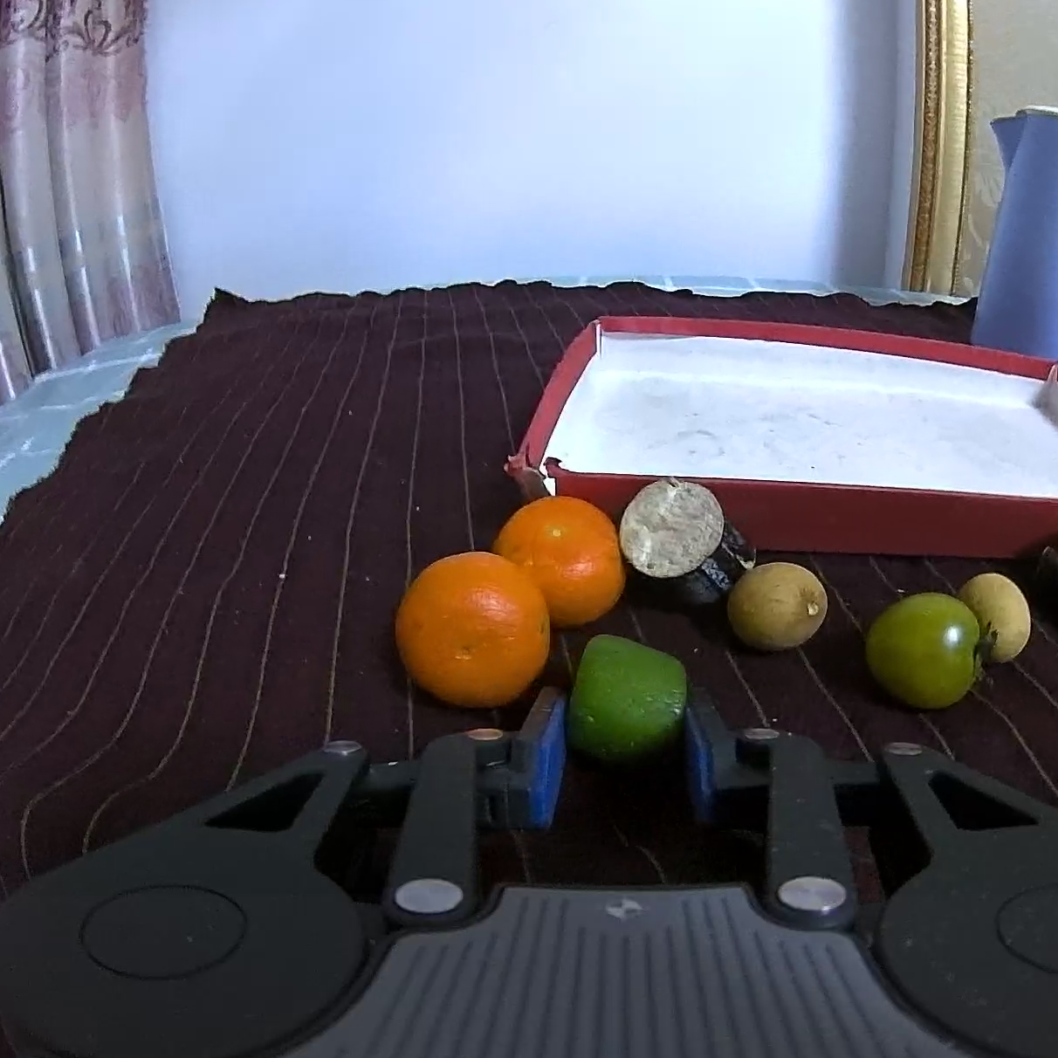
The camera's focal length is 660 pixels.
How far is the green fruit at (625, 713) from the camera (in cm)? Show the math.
Physical size ≈ 2.8 cm
Edges: (612, 762), (643, 646)
Size in the image = √((643 − 612)² + (762 − 646)²) = 120 px
Distance = focal length × physical size / size in the image = 660 × 2.8 / 120 = 15.4 cm
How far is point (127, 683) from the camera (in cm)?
17.6
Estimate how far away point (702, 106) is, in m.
0.75
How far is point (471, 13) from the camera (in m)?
0.68
